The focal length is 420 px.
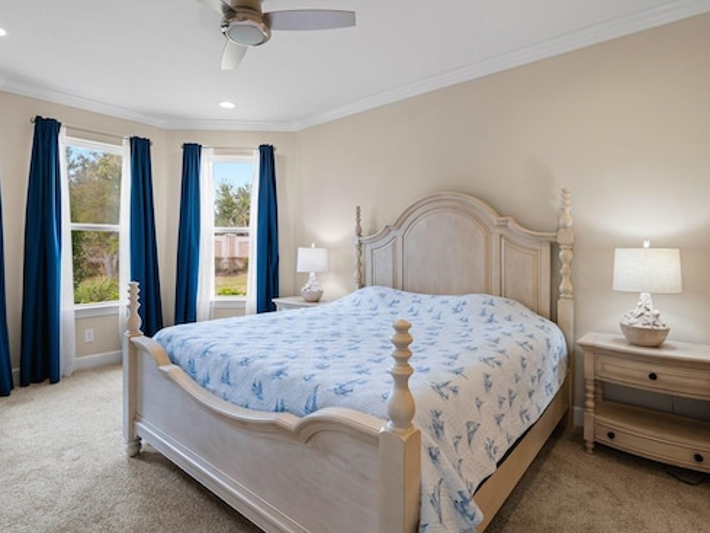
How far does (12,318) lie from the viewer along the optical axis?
3.65 metres

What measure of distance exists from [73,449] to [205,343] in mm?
1238

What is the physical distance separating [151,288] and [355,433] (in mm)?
3791

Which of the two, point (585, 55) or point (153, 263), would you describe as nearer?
point (585, 55)

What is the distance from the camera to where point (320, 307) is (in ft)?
11.2

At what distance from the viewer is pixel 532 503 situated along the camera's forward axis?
6.46 feet

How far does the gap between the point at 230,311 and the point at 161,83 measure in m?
2.43

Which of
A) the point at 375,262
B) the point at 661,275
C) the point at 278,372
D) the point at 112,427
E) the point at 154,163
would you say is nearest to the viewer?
the point at 278,372

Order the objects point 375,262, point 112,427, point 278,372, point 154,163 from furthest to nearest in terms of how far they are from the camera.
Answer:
point 154,163
point 375,262
point 112,427
point 278,372

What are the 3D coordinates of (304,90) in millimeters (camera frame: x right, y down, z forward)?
(-470, -1605, 3804)

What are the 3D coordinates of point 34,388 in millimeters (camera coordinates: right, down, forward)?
(-2777, 1055, 3534)

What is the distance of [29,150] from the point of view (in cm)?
372

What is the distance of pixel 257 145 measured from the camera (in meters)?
4.76

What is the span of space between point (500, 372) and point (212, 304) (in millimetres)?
3694

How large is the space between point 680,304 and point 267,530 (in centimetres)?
259

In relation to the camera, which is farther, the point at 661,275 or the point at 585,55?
the point at 585,55

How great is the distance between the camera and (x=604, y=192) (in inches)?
110

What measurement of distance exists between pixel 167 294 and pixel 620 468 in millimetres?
4420

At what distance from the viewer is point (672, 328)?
255 centimetres

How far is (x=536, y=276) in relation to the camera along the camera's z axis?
2.94m

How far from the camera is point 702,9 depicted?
2.45m

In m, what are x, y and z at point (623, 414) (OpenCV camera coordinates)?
(1.56, 0.86, 2.44)

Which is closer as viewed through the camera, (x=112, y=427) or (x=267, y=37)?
(x=267, y=37)
